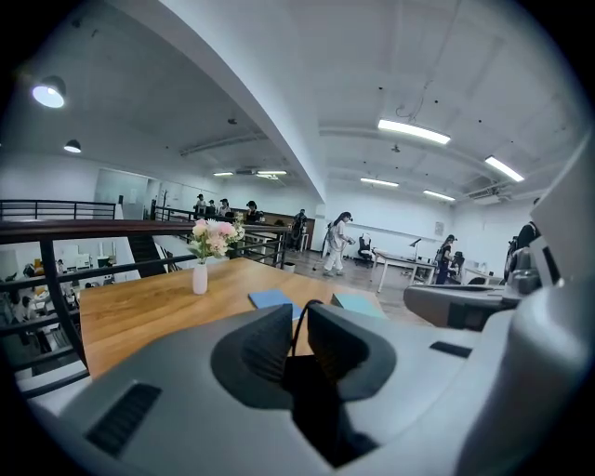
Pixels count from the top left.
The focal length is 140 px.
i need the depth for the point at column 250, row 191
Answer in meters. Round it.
approximately 5.2 meters
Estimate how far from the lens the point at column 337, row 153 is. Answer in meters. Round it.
approximately 3.5 meters
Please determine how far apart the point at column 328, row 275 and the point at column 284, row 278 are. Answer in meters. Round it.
approximately 2.4 meters
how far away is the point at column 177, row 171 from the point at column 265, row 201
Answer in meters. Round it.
approximately 3.5 meters
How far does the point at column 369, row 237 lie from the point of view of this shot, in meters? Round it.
approximately 4.6 meters
